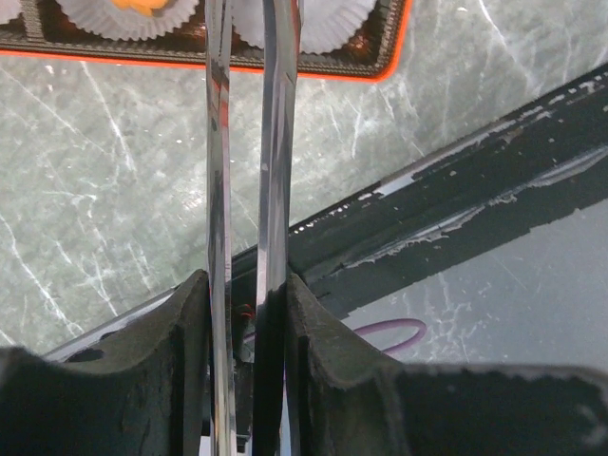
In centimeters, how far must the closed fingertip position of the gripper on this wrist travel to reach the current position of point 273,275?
3.1

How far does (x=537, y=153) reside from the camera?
13.84 inches

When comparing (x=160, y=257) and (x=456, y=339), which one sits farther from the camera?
(x=456, y=339)

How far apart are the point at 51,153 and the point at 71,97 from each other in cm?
5.3

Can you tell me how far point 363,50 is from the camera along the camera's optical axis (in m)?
0.25

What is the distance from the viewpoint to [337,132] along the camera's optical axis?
0.33 m

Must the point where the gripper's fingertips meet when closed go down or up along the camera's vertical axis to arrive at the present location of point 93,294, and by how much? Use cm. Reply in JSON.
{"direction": "down", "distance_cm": 5.0}

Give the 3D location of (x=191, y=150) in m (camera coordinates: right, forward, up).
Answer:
(-0.091, 0.322, 0.062)

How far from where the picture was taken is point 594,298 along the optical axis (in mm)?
455

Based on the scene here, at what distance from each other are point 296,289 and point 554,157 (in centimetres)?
32.2

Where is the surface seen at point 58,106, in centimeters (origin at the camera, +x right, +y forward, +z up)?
(-18.5, 29.1, 9.1)

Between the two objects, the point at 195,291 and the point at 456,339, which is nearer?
the point at 195,291

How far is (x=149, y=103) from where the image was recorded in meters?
0.30

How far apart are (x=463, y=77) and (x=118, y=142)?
26.6 cm

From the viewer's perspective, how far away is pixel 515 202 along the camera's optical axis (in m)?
0.37

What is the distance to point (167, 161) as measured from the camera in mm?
325

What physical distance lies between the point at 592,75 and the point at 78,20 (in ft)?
1.18

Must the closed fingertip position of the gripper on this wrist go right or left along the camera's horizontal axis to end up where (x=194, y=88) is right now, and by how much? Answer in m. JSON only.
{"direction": "left", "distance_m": 0.061}

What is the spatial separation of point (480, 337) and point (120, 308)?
395 mm

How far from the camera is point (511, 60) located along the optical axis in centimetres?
30.7

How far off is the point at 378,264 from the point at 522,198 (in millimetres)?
135

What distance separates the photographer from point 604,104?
33.3 cm

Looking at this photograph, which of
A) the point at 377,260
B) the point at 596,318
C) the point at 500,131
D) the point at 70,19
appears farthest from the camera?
the point at 596,318

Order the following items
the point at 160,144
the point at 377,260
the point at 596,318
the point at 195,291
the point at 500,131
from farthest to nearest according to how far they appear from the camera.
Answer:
the point at 596,318 > the point at 377,260 > the point at 500,131 > the point at 160,144 > the point at 195,291

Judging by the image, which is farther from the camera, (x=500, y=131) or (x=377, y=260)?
(x=377, y=260)

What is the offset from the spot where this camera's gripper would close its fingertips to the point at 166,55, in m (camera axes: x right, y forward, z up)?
(-0.063, 0.093, 0.122)

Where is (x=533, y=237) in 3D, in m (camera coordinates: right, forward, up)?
(0.212, 0.399, -0.009)
